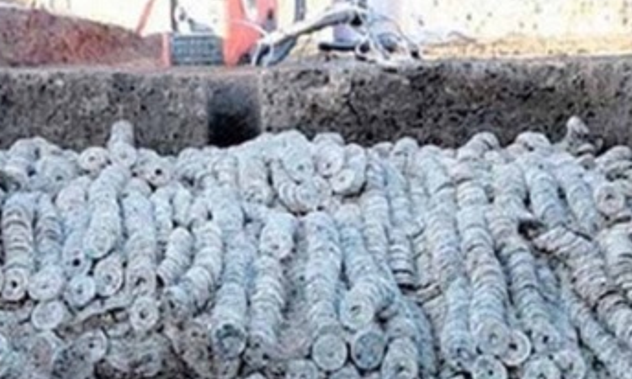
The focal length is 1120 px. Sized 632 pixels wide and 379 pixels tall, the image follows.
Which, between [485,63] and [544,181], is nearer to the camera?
[544,181]

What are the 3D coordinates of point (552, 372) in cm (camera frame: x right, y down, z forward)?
(70, 55, 339)

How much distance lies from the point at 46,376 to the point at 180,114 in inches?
66.1

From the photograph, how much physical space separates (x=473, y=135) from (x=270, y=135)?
905mm

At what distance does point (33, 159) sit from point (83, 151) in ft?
0.75

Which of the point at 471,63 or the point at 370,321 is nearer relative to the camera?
the point at 370,321

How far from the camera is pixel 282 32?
6247 mm

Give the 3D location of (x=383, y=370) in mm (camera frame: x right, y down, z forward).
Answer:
(199, 540, 3360)

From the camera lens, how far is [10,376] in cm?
332

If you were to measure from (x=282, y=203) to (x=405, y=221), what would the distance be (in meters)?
0.43

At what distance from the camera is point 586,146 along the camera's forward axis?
14.3ft

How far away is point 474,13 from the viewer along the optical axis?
15.9m

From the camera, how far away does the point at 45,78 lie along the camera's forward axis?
4.71 metres

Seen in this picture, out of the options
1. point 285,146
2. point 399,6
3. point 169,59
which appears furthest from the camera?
point 399,6

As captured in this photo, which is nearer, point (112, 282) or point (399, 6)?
point (112, 282)

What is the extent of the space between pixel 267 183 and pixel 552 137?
4.65ft

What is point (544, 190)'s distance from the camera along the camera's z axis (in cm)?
392

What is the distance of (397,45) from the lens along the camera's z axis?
21.0 feet

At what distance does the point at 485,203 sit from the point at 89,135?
179 cm

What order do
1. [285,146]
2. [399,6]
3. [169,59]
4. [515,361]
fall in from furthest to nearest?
1. [399,6]
2. [169,59]
3. [285,146]
4. [515,361]

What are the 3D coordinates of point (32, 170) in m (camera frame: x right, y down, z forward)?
(-1.04, -0.07, 4.05)

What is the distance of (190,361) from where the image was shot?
10.9 feet

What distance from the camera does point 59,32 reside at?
1033 centimetres
